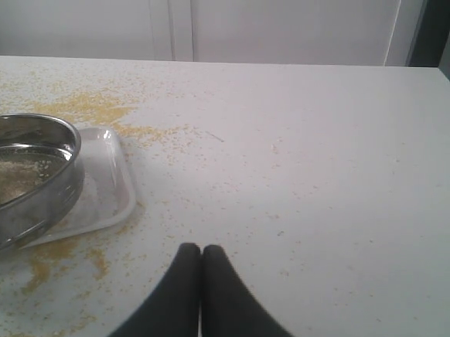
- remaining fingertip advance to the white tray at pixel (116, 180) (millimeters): 291
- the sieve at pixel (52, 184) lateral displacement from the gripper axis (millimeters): left 126
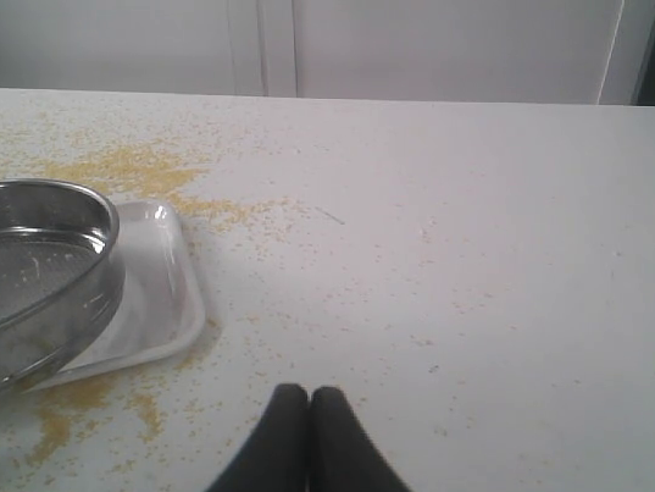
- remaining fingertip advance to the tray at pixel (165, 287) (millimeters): 290
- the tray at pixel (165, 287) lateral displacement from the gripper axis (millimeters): left 97
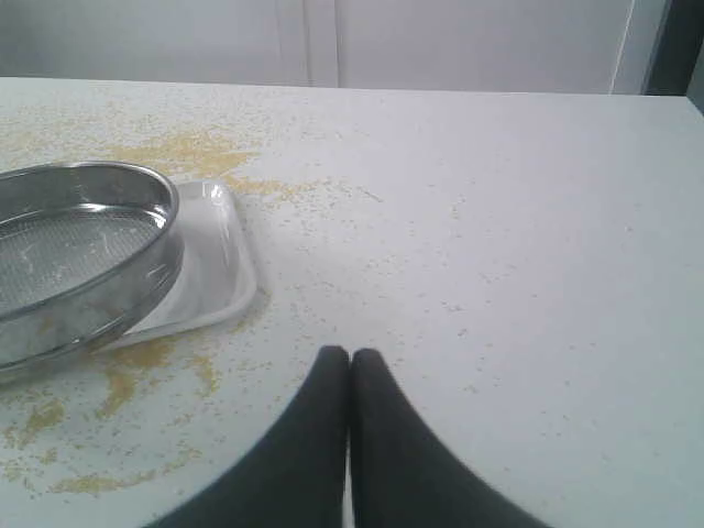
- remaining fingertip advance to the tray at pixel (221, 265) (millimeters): 281
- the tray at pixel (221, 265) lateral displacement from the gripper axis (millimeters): left 95
